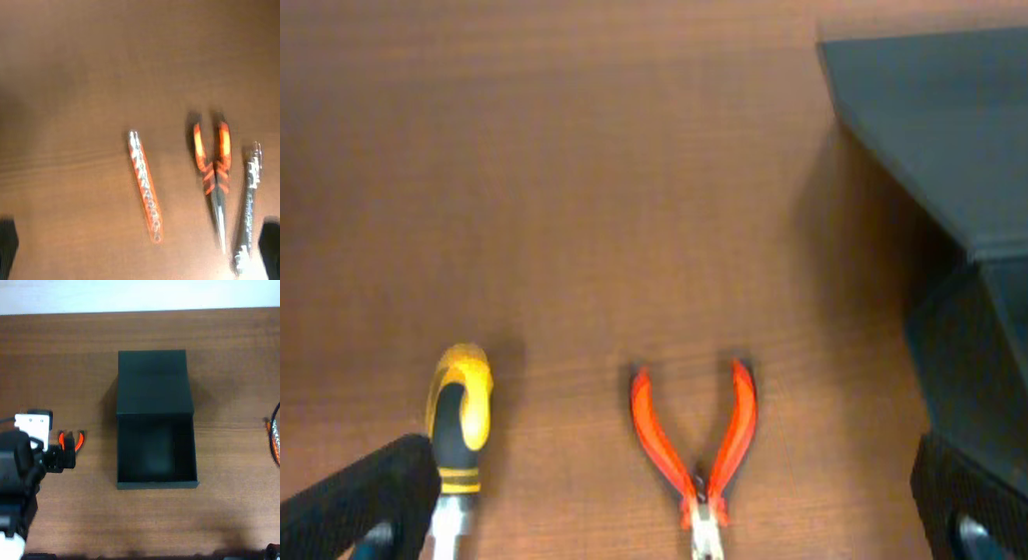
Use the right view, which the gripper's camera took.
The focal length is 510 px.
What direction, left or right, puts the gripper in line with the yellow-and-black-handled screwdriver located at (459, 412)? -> left
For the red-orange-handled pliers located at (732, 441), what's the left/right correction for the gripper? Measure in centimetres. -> right by 2.8 cm
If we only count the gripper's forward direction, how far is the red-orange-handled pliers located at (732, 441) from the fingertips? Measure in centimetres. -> 12.5 cm
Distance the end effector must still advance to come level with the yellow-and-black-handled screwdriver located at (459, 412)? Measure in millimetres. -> 124 mm
